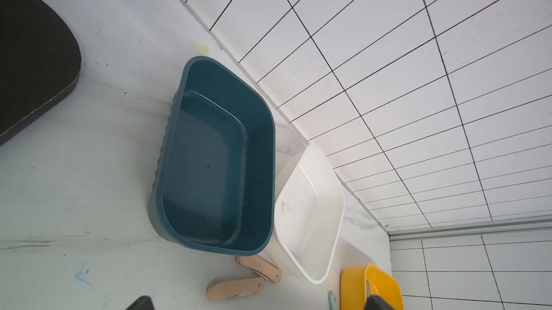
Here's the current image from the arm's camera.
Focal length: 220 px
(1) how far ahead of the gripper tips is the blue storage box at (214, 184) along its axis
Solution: Roughly 234mm
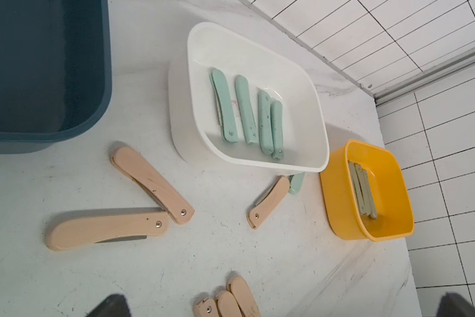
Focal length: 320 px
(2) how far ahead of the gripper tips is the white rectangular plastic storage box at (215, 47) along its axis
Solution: Roughly 348mm
